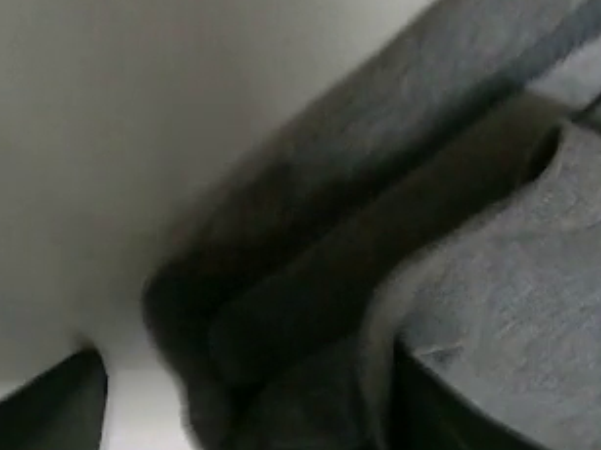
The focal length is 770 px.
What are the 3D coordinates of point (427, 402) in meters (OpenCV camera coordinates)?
(0.019, 0.026, 0.112)

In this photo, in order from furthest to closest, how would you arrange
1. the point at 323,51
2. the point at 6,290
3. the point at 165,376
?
1. the point at 165,376
2. the point at 6,290
3. the point at 323,51

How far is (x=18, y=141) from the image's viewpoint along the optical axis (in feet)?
0.337

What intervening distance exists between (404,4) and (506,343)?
2.93 inches

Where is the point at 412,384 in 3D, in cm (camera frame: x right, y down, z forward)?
(1.8, 2.5, 12.2)

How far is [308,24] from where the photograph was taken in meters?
0.098

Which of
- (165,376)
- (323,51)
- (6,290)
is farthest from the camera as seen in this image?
(165,376)

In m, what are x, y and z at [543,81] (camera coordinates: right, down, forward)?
(0.035, -0.020, 0.113)

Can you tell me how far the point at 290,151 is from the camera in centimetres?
11.3

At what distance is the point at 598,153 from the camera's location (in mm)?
121

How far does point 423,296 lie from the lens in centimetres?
13.3

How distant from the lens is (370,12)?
0.098 m

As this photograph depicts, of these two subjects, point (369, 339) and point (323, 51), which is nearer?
point (323, 51)

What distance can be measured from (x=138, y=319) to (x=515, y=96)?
0.075 metres

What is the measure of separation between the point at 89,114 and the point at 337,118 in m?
0.034

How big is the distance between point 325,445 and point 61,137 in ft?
0.238

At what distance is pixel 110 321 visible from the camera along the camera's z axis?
13.8cm

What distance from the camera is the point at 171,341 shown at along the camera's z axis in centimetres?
13.9

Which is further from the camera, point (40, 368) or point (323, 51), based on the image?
point (40, 368)

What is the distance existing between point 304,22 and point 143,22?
0.020 meters

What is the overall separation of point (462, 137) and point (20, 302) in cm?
7.7

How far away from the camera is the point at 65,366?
5.04 inches

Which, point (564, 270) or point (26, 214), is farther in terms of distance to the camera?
point (564, 270)
